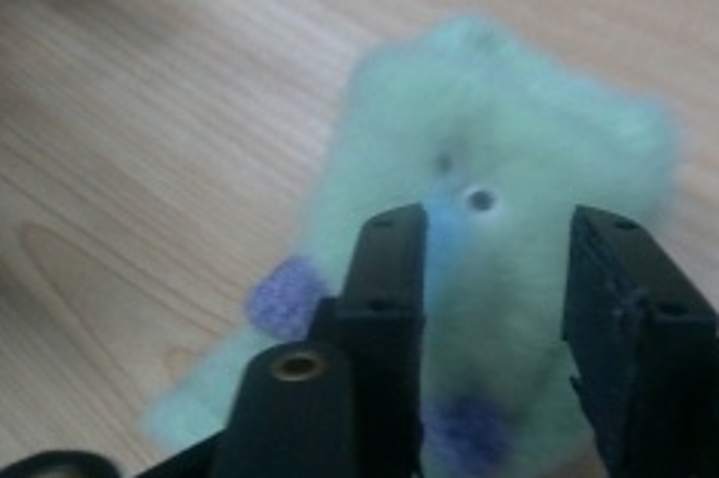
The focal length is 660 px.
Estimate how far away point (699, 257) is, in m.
0.17
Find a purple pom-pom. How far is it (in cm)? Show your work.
Location: (287, 296)
Opposite edges: (268, 334), (305, 260)
Span in pixels = √((305 − 268)² + (334 − 260)²) = 83 px
Physical span ≈ 1.4 cm
Depth = focal length × physical span / span in pixels = 660 × 1.4 / 83 = 11.1 cm
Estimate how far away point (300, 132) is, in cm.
18.8
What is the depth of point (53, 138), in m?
0.19
